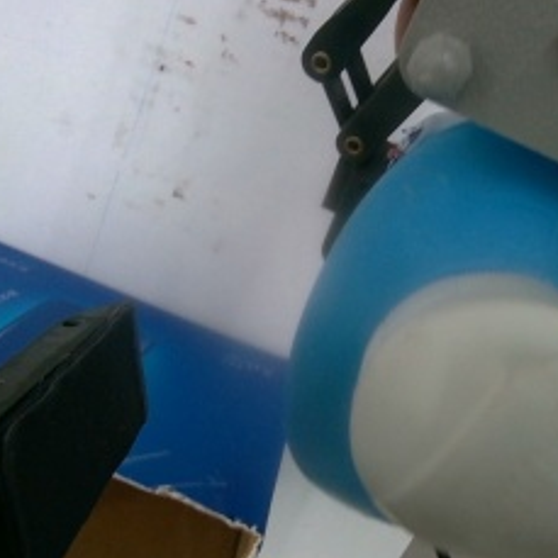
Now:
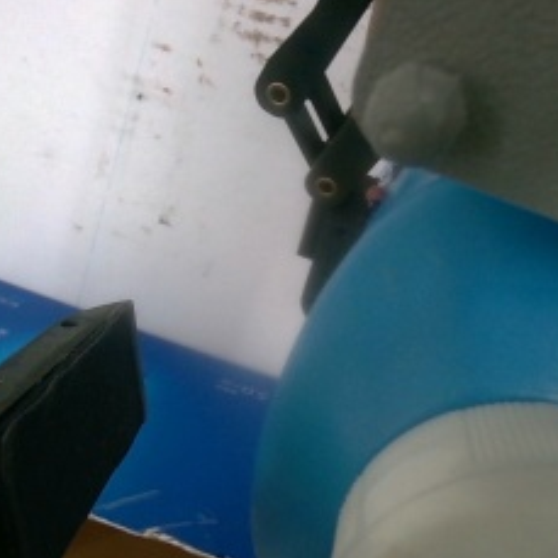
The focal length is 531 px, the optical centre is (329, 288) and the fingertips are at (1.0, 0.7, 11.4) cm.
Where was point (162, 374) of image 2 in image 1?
[169, 344]
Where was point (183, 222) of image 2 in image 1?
[197, 197]
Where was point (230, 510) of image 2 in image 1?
[237, 473]
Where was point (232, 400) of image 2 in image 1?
[238, 375]
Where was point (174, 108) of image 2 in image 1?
[195, 81]
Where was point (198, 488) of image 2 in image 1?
[208, 452]
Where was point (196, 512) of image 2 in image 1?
[206, 474]
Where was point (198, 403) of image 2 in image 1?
[205, 374]
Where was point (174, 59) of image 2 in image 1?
[198, 33]
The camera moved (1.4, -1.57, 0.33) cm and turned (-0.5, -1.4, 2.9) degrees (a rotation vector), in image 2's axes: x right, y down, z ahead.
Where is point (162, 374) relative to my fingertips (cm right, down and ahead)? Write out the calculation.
Same point in image 1: (169, 344)
Lens distortion: small
Corrected for the turn = (169, 344) rotated by (0.5, 1.4, -2.9) degrees = (186, 347)
Shift in y = 347 - 374 = -27 px
Pixels from centre = 347 - 288 = 59 px
Depth = (focal length * move down - pixels from centre * move ahead) / shift = (531 * (-1.57) - 59 * 0.33) / (-27) = (-833.67 - 19.47) / (-27) = -853.14 / (-27) = 31.6 cm
Right of the camera = (x - centre x) * depth / focal length = (162 - 329) * 31.6 / 531 = -9.9 cm
Down from the camera = (y - centre y) * depth / focal length = (374 - 288) * 31.6 / 531 = 5.1 cm
Offset = (right, down, depth) - fingertips = (-9.9, 5.1, 31.6) - (1.0, 0.7, 11.4) = (-10.9, 4.4, 20.2) cm
Between the fingers? no
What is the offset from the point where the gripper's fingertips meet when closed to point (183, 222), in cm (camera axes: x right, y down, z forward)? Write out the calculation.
Same point in image 1: (197, 197)
Lens distortion: small
Corrected for the turn = (197, 197) rotated by (0.5, 1.4, -2.9) degrees = (206, 199)
Shift in x = 206 - 183 = 23 px
Pixels from centre = 206 - 329 = -123 px
Depth = (focal length * move right - pixels from centre * move ahead) / shift = (531 * 1.4 - (-123) * 0.33) / 23 = (743.4 - (-40.59)) / 23 = 783.99 / 23 = 34.1 cm
Right of the camera = (x - centre x) * depth / focal length = (183 - 329) * 34.1 / 531 = -9.4 cm
Down from the camera = (y - centre y) * depth / focal length = (222 - 288) * 34.1 / 531 = -4.2 cm
Offset = (right, down, depth) - fingertips = (-9.4, -4.2, 34.1) - (1.0, 0.7, 11.4) = (-10.4, -4.9, 22.7) cm
Between the fingers? no
